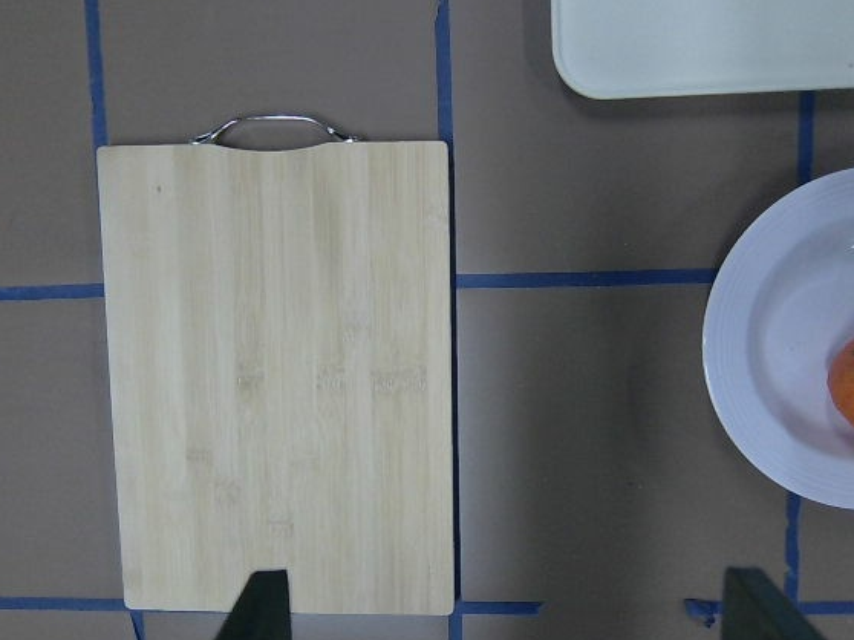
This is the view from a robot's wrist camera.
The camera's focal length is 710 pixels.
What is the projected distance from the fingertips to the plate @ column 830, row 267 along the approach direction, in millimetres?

320 mm forward.

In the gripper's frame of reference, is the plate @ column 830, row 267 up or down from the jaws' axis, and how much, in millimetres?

Shift 65 mm up.

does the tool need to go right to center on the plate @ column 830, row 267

Yes.

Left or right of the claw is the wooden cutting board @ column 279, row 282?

The wooden cutting board @ column 279, row 282? left.

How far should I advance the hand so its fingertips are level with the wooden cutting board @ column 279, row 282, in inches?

13.2 in in the pointing direction.

